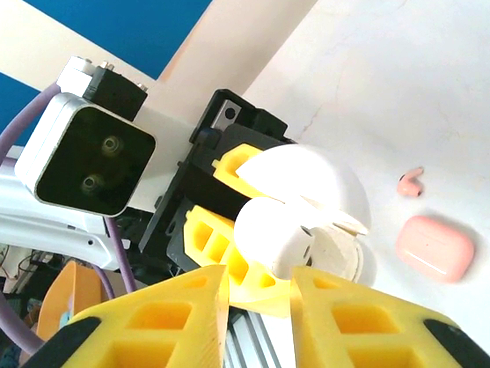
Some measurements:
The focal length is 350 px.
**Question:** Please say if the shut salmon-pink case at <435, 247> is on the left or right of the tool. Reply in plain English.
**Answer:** Right!

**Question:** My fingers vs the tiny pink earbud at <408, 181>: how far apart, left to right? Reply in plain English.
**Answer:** Maybe 14.8 centimetres to the right.

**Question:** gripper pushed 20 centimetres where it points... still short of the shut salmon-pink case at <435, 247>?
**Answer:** No.

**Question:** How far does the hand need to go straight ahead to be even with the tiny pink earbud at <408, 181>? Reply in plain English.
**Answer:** Around 22.6 centimetres forward.

